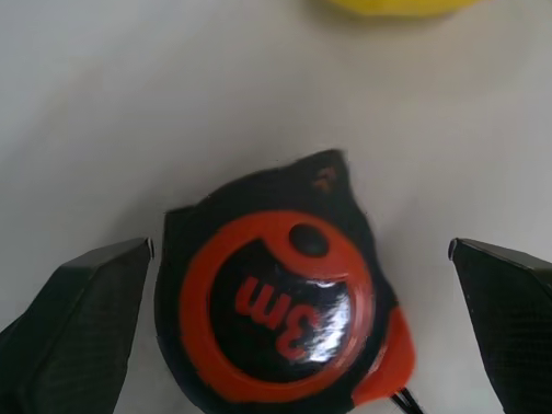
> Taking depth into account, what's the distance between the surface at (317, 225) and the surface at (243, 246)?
Roughly 0.6 in.
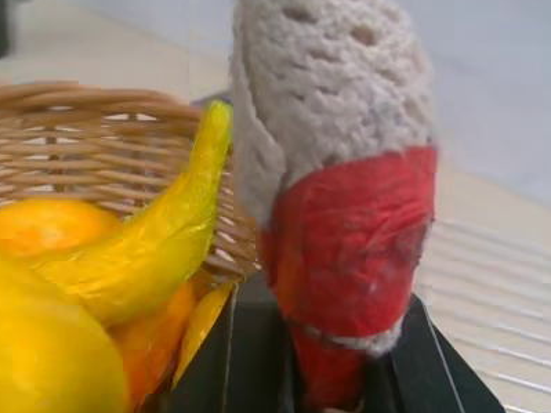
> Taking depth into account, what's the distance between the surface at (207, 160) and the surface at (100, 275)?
Roughly 1.9 in.
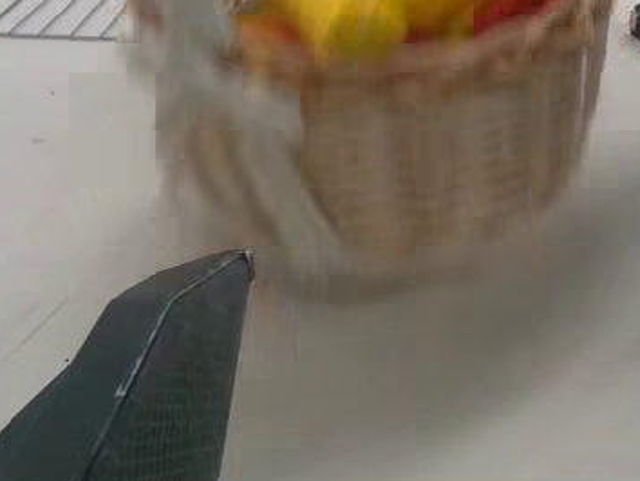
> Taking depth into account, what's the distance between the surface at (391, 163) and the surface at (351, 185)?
Roughly 0.7 in.
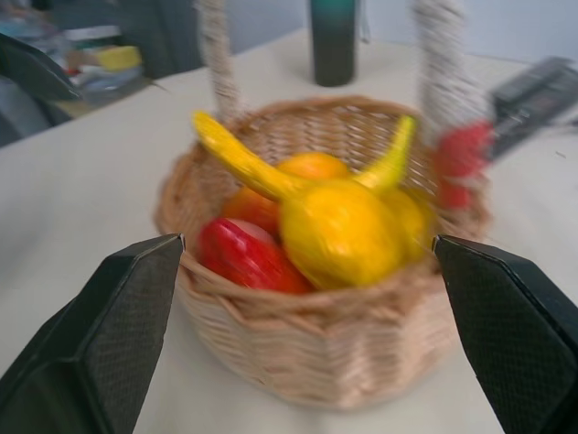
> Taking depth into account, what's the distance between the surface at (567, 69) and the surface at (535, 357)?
Roughly 22.4 in.
